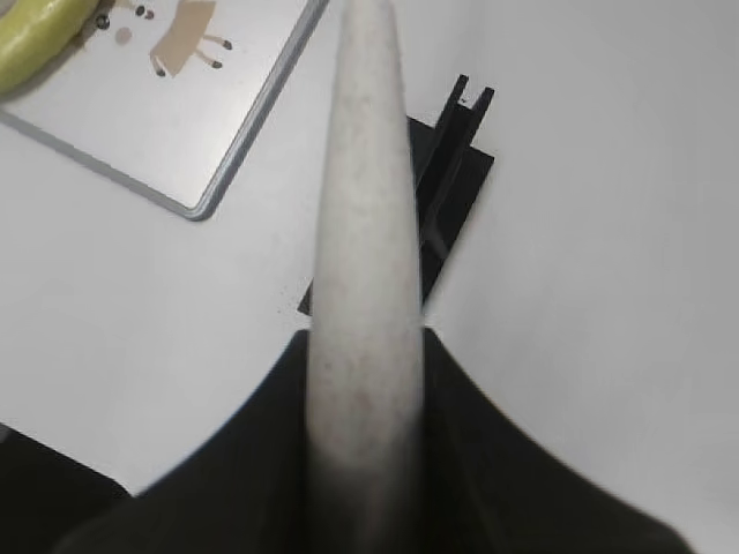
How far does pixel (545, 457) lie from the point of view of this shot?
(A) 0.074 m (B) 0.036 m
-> (A) 0.074 m
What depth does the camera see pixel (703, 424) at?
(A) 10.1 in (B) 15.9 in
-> (B) 15.9 in
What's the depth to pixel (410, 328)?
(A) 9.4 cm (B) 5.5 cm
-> (A) 9.4 cm
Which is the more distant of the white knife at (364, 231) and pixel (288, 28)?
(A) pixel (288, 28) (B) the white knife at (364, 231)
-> (A) pixel (288, 28)
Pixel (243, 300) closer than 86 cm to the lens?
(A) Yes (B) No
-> (A) Yes
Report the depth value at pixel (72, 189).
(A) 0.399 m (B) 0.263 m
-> (A) 0.399 m
